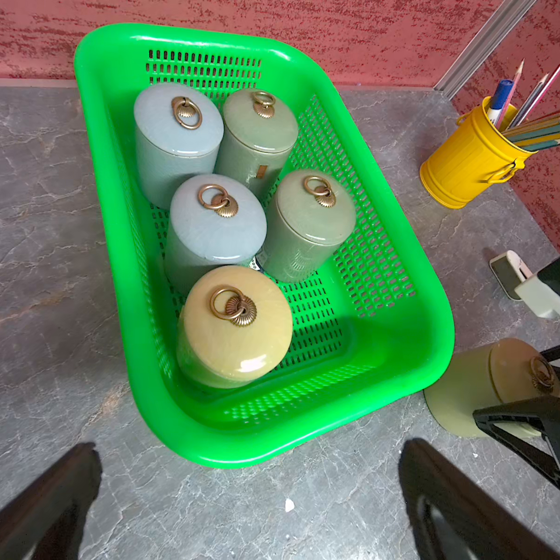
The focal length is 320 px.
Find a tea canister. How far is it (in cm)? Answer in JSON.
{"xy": [179, 129], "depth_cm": 27.0}
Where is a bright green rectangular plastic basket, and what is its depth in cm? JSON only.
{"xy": [372, 313], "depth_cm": 33.0}
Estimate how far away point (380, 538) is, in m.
0.275
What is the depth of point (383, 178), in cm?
31.5
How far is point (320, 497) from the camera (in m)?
0.275
